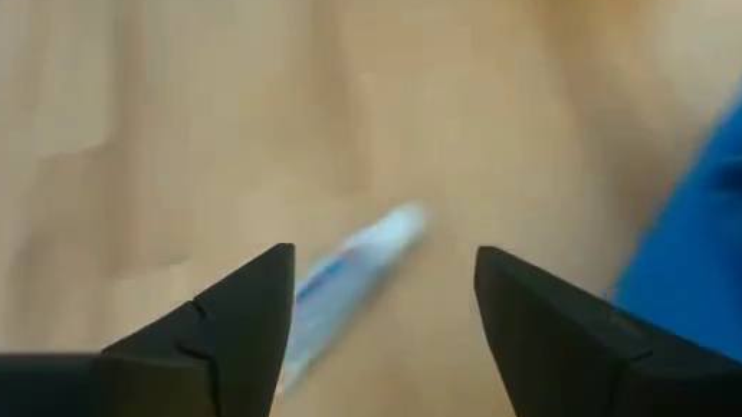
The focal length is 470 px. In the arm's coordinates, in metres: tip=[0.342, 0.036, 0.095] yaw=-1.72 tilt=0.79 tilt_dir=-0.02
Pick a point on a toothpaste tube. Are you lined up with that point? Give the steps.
Toothpaste tube: pixel (347, 273)
Where the gripper would land if lowered vertically: (403, 324)
Error right in the image ≈ -0.022 m
Error up in the image ≈ 0.019 m
Image right, in the arm's axes = (cos(yaw), sin(yaw)) = (cos(-1.72), sin(-1.72)) = (-0.149, -0.989)
Image up, in the arm's axes = (-sin(yaw), cos(yaw)) = (0.989, -0.149)
Move = error right * image right + error up * image up = -0.022 * (-0.149, -0.989) + 0.019 * (0.989, -0.149) = (0.022, 0.019) m
Target = tip + move = (0.342, 0.036) + (0.022, 0.019) = (0.364, 0.055) m
Length of the move = sqrt(0.022^2 + 0.019^2) = 0.029 m
Lined up (within 0.02 m)? 0.029 >= 0.02, so no
